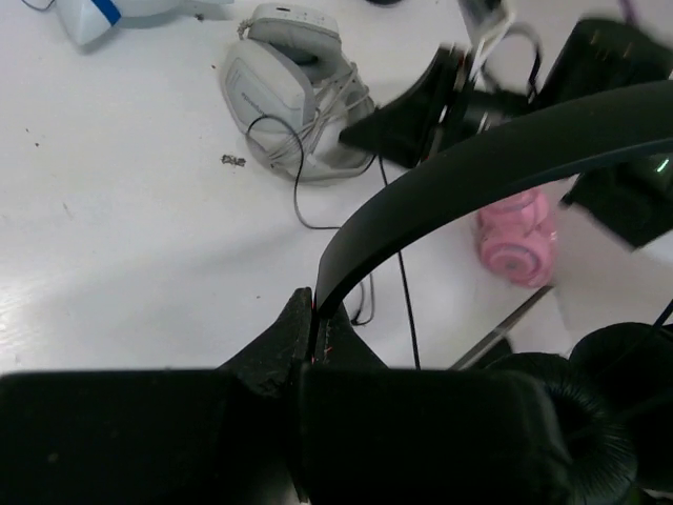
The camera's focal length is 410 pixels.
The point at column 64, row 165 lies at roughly 375 mm from the camera.
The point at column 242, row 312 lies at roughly 456 mm from the camera.
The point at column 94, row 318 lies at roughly 374 mm from the camera.
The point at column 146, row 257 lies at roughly 406 mm from the camera.
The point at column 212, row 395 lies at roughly 40 mm from the camera.
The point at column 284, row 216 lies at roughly 501 mm from the camera.
